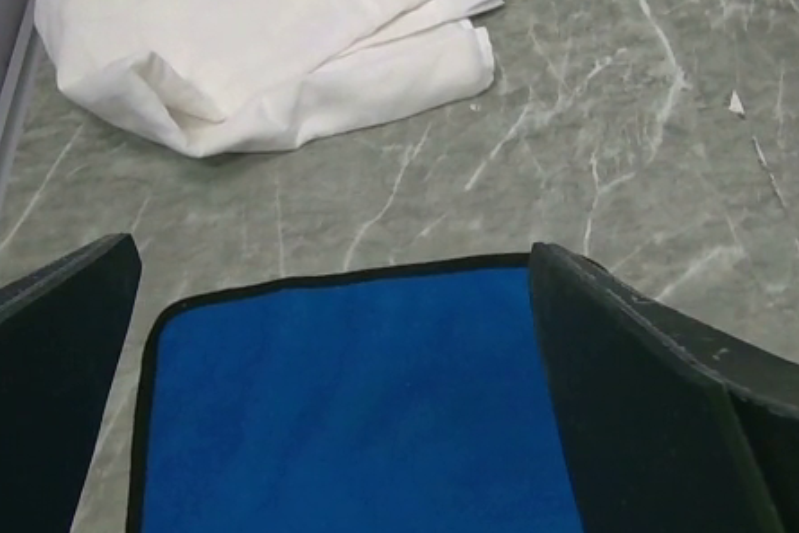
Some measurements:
(1) Robot, is the white cloth at column 259, row 22 under 70cm from your finger tips? (Y/N)
Solution: Y.
(2) Robot, is the blue cloth at column 351, row 436 under 61cm from your finger tips? (Y/N)
Solution: Y.
